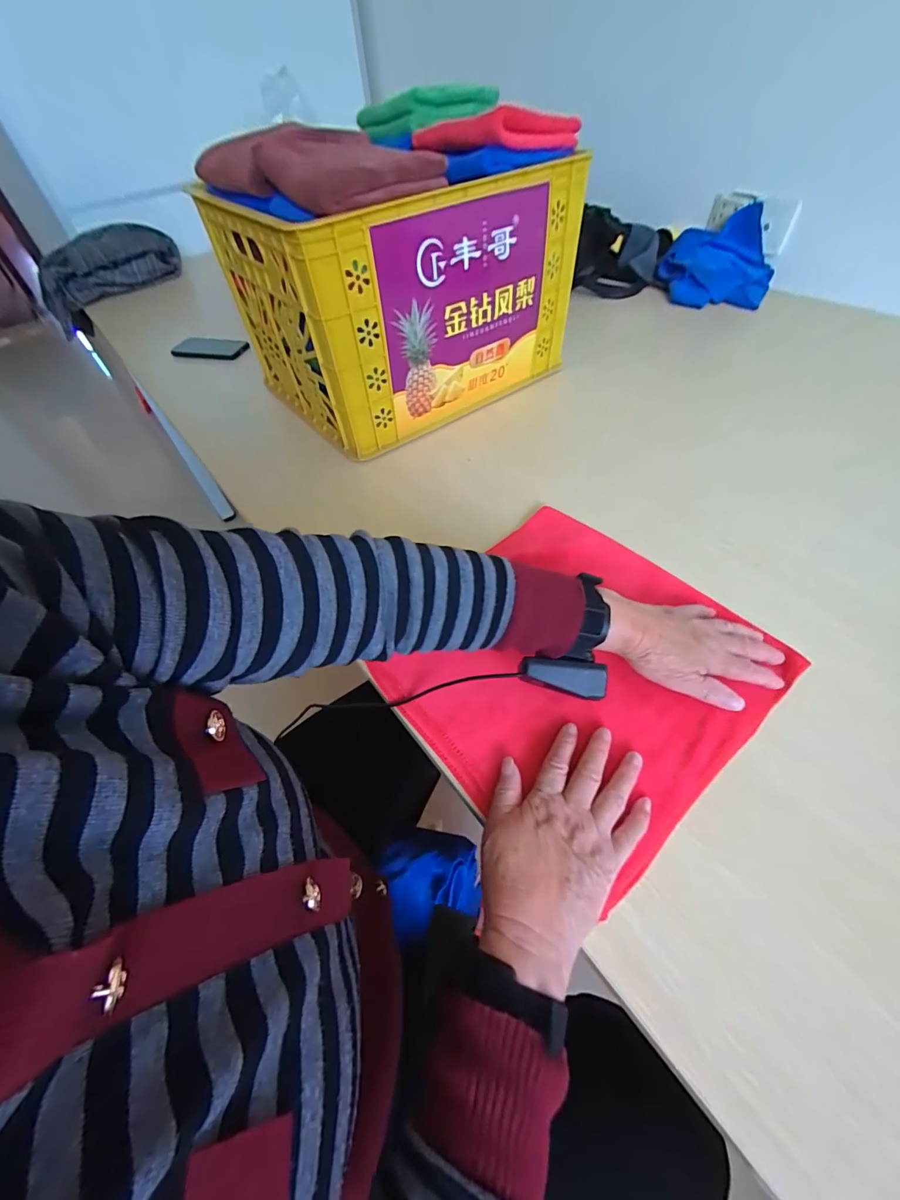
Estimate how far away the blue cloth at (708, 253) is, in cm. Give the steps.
Opposite edges: (656, 270), (773, 270)
Physical span: about 26.3 cm
Span in the image = 773 - 656 = 117 px
Focal length: about 440 px
Distance = focal length * physical span / span in the image = 440 * 26.3 / 117 = 98.9 cm
